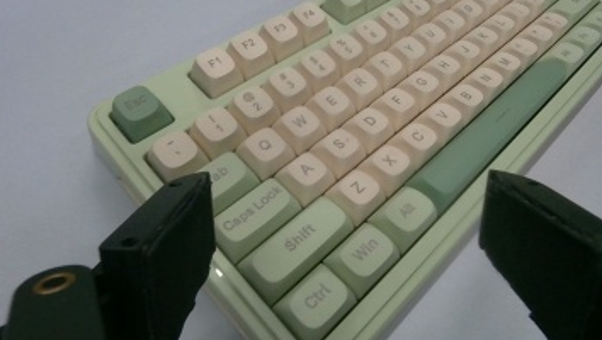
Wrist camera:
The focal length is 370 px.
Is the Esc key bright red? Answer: No, it's green.
What's the distance to the spot at x=546, y=225 from the camera position, in centimetres? Answer: 7 centimeters
Which has more distance from the camera: the keyboard @ x=391, y=128 or the spot at x=141, y=272? Answer: the keyboard @ x=391, y=128
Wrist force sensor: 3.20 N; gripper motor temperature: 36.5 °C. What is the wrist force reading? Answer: 3.20 N
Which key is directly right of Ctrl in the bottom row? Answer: The Win key.
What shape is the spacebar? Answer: A long, narrow bar.
